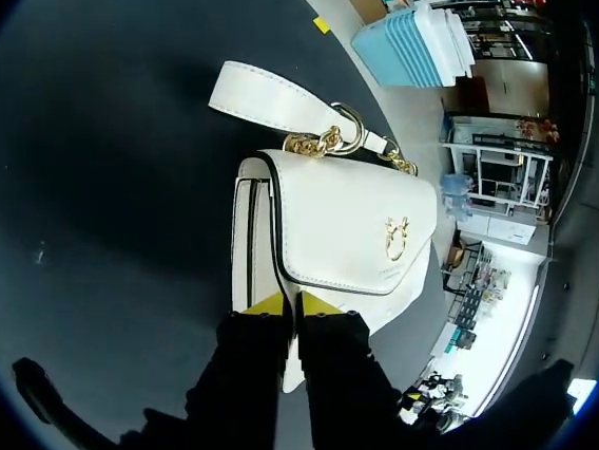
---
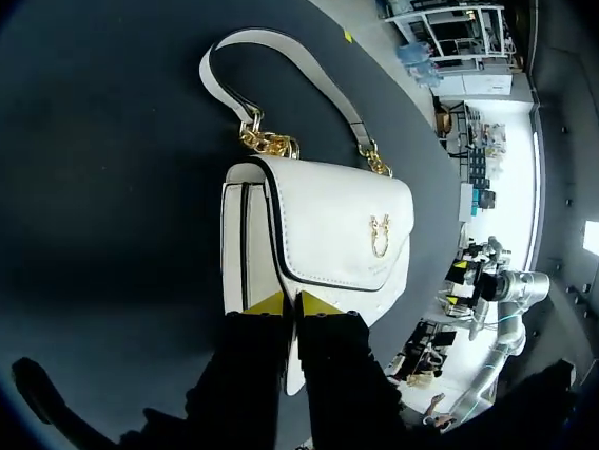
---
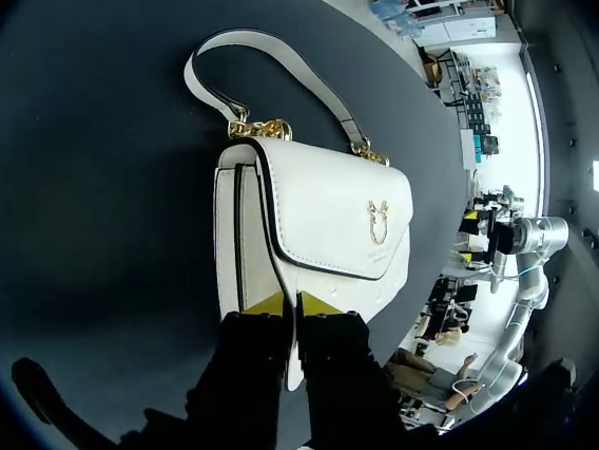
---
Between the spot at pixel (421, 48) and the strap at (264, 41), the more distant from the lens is the spot at pixel (421, 48).
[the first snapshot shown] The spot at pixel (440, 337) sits 128.2 centimetres from the camera.
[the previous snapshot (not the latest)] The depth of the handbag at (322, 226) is 11.9 centimetres.
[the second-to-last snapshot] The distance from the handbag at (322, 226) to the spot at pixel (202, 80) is 11.9 centimetres.
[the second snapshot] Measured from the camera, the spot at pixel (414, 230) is 44.1 centimetres away.
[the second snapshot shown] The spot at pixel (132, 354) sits 9.9 centimetres from the camera.
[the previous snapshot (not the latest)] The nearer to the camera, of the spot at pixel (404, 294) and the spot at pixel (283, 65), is the spot at pixel (283, 65).
